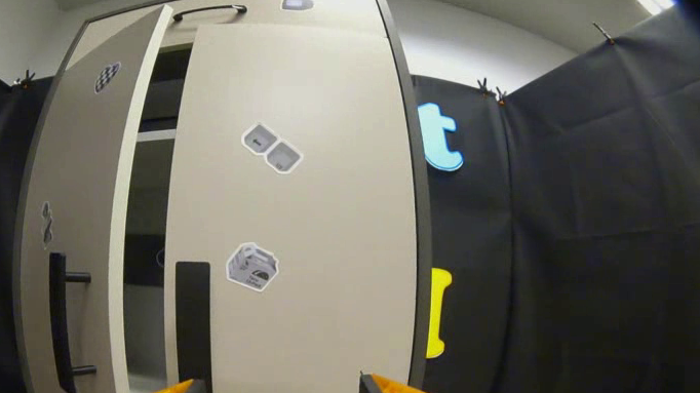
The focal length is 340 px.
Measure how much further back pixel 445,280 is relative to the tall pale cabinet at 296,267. about 689 mm
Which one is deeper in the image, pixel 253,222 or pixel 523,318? pixel 523,318
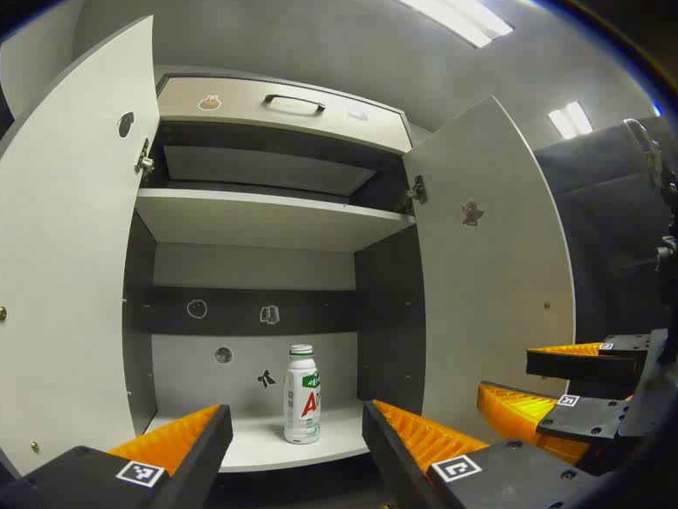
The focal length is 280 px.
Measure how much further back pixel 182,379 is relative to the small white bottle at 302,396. about 92 mm
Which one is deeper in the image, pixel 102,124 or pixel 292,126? pixel 292,126
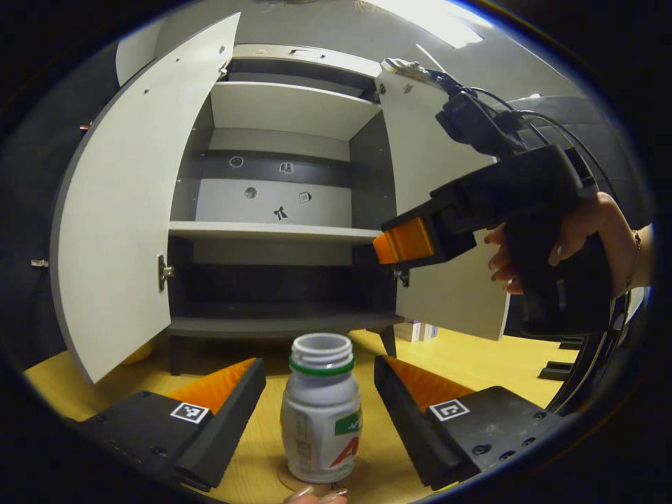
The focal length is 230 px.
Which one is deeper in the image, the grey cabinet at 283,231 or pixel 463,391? the grey cabinet at 283,231
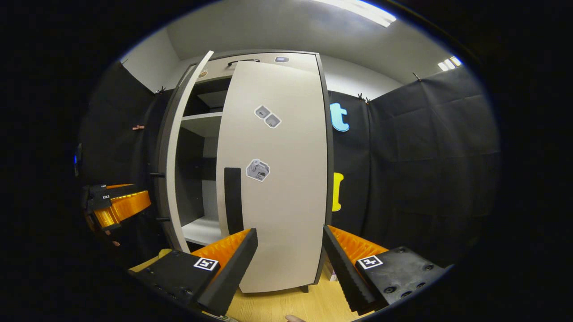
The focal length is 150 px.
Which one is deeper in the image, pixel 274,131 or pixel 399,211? pixel 399,211
